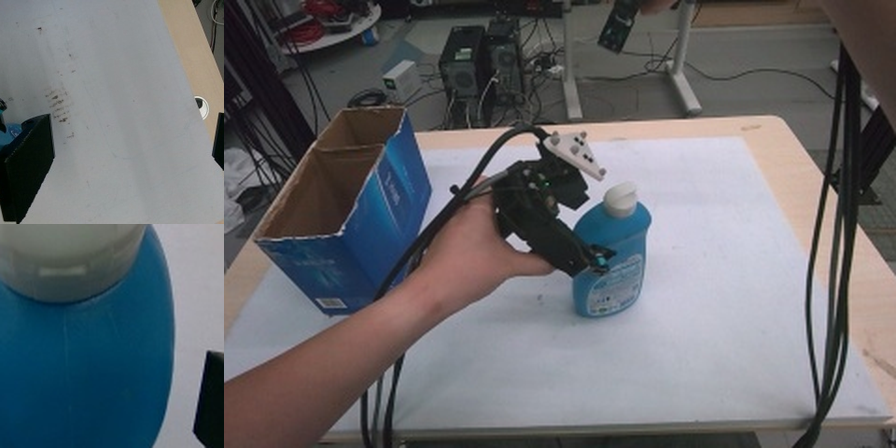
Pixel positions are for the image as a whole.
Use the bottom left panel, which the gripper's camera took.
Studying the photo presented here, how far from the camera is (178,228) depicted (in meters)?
0.320

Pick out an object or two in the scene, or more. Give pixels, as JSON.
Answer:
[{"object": "upright blue bottle", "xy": [66, 375]}]

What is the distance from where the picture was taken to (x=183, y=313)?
28.6cm

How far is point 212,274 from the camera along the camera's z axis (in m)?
0.303

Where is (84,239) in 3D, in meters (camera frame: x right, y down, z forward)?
(-0.005, -0.016, 0.066)

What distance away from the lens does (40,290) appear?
2.86 inches

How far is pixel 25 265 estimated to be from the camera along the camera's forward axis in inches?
2.66

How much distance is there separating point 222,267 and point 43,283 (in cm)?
25.6

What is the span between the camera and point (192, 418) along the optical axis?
0.827ft

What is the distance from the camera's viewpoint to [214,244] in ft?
1.035

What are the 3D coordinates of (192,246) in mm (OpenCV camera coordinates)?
(57, -66, 313)

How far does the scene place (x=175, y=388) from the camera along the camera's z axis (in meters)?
0.260
